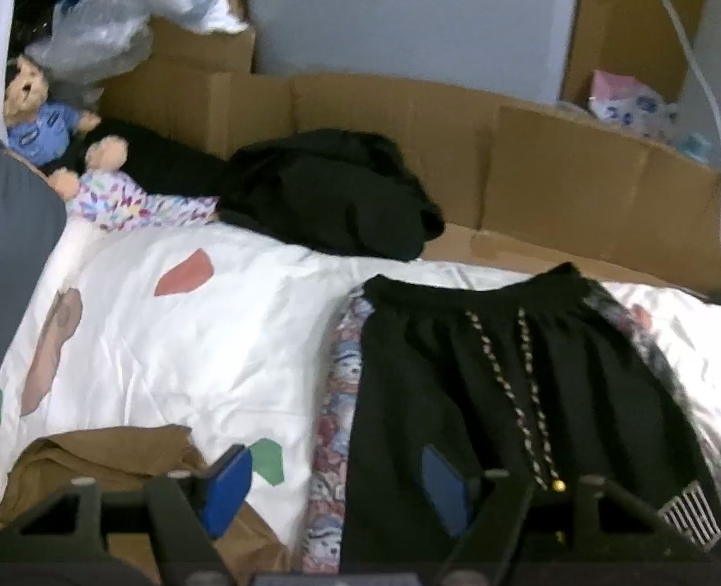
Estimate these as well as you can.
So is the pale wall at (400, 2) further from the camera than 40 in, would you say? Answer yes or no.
No.
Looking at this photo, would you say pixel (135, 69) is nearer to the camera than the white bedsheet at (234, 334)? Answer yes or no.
No.
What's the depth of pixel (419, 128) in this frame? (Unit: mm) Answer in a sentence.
In camera coordinates, pixel (419, 128) has a depth of 588 mm.
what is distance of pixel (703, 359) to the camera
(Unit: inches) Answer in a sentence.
In this image, the depth of pixel (703, 359) is roughly 18.5 in.
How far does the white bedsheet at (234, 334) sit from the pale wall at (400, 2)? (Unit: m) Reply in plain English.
Straight-line distance, the pale wall at (400, 2) to the white bedsheet at (234, 334): 0.479 m.
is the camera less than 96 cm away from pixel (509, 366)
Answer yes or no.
Yes.
